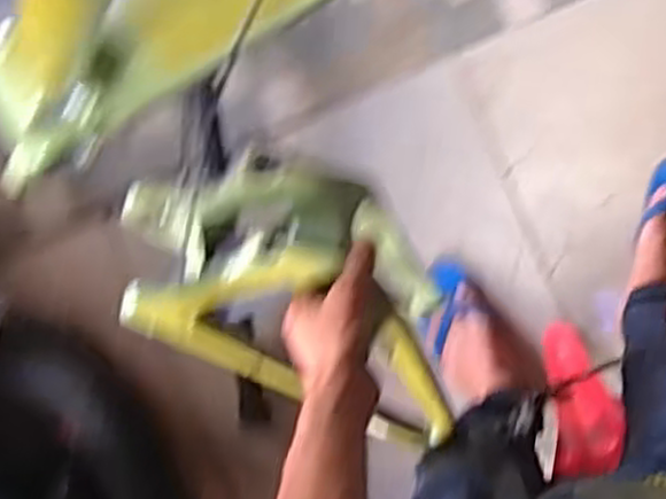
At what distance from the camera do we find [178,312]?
28.88 inches

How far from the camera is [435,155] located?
133.9 cm

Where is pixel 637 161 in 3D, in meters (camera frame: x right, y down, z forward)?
(0.476, -0.138, 1.308)

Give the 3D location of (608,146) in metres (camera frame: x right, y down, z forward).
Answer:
(0.431, -0.161, 1.319)

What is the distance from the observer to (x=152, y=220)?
0.761 meters

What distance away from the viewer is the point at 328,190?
0.732 meters

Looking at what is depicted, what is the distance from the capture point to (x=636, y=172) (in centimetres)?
131.1

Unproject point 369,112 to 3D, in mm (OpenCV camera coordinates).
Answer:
(61, -203, 1319)

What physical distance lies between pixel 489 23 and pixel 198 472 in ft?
2.700

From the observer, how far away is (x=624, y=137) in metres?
1.314

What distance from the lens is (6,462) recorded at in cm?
112.6

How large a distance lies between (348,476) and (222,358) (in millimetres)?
214

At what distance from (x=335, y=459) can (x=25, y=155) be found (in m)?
0.302

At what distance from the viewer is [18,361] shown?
3.732ft

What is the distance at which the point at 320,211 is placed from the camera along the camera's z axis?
28.78 inches

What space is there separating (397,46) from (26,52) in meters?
0.859
